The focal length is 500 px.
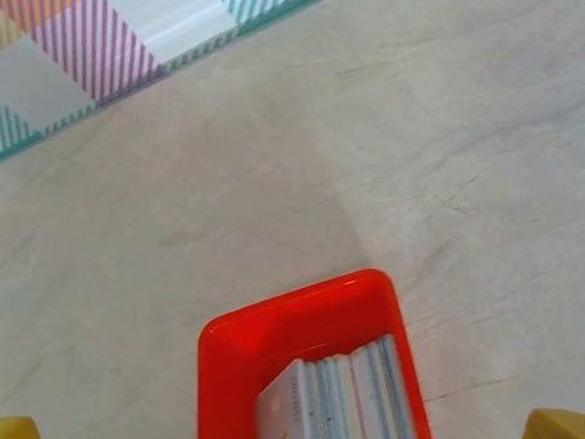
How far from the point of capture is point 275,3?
45.0 cm

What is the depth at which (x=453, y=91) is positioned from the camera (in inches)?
11.83

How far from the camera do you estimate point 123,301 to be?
33.1cm

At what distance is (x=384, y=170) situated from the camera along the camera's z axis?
0.29 metres

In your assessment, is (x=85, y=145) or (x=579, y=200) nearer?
(x=579, y=200)

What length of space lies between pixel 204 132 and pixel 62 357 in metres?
0.19

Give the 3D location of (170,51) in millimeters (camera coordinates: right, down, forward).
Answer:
(-116, -158, 482)

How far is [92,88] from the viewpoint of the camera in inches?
20.06

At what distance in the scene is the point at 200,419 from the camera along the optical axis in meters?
0.21

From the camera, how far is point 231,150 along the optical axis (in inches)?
14.34

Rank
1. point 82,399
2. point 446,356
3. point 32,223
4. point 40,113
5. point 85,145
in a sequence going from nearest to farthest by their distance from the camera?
point 446,356, point 82,399, point 32,223, point 85,145, point 40,113

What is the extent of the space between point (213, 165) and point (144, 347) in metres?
0.14

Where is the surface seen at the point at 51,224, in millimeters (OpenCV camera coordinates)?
(-206, 4, 422)

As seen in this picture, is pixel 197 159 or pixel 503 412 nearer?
pixel 503 412

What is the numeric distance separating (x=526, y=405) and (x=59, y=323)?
301mm

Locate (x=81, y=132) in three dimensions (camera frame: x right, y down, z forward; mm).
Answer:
(-204, -84, 482)

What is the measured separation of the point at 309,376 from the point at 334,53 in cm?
24.9

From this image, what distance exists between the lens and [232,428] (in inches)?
8.58

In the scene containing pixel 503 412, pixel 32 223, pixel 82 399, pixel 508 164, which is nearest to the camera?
pixel 503 412

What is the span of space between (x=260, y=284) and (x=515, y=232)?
13.5 cm

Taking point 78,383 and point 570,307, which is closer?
point 570,307

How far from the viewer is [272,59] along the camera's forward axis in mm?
400

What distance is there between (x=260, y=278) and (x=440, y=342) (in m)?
0.11
